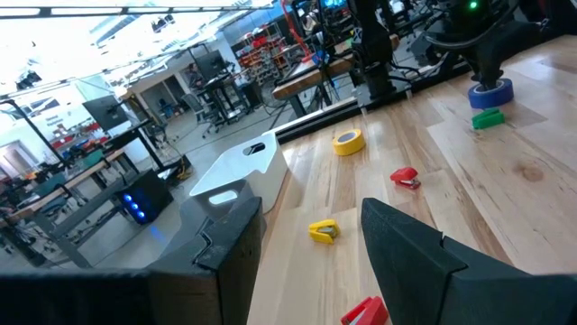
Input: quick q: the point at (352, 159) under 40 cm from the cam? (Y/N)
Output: N.
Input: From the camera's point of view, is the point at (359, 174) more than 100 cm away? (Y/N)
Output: N.
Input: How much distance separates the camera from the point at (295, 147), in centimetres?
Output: 74.5
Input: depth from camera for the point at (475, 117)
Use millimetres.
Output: 438
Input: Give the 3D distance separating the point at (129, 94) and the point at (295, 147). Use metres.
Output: 4.729
